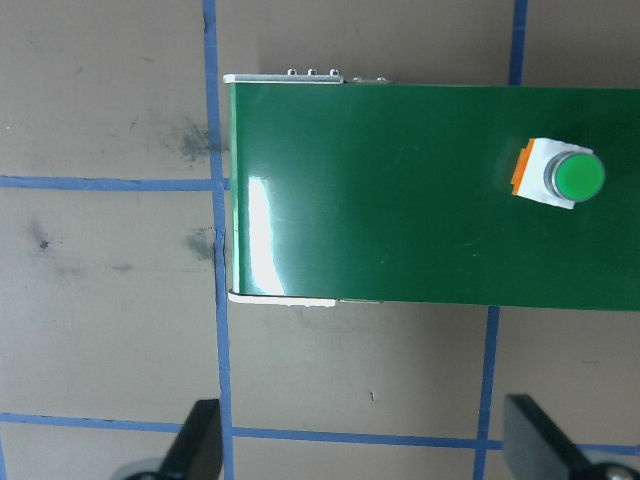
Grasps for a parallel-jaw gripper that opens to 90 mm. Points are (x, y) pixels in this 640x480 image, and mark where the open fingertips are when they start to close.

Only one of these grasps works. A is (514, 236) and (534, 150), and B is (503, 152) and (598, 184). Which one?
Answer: B

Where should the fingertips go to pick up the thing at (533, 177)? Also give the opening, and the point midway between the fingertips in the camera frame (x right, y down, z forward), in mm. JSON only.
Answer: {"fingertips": [[534, 227], [559, 114]], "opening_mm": 73, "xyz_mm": [142, -42, 297]}

